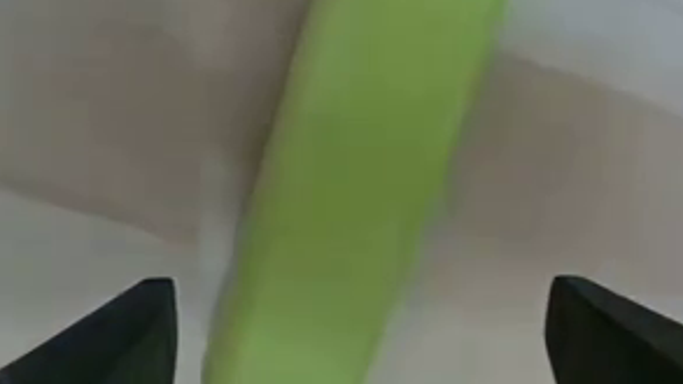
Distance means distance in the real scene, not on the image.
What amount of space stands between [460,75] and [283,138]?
0.03 metres

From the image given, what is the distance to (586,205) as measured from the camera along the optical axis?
0.13 metres

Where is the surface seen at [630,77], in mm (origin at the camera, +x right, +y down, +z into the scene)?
(46, -18, 122)

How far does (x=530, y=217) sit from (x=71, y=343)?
0.258 feet

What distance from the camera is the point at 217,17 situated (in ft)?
0.37

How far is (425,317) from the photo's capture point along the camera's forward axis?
13.3 cm

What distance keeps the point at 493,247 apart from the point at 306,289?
0.04m

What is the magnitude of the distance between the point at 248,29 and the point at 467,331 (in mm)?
65

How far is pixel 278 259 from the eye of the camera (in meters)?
0.11

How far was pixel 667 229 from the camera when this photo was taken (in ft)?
0.43

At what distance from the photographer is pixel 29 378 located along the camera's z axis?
7.1 centimetres

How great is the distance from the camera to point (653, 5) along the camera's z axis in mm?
119

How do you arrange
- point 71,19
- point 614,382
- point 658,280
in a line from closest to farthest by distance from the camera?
point 614,382 → point 71,19 → point 658,280

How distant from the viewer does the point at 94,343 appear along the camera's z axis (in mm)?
80

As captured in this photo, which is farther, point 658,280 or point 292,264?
point 658,280

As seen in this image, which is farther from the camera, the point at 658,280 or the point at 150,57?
the point at 658,280

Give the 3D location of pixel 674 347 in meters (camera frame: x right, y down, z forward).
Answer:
(0.036, 0.017, 0.084)

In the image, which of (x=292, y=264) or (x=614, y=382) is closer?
(x=614, y=382)

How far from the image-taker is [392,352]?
135 mm

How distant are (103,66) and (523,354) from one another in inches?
3.44

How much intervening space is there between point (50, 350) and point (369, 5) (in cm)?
5.8

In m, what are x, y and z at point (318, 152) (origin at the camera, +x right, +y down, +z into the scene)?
(-0.003, -0.006, 0.107)

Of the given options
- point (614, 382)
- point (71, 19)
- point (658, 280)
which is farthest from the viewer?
point (658, 280)
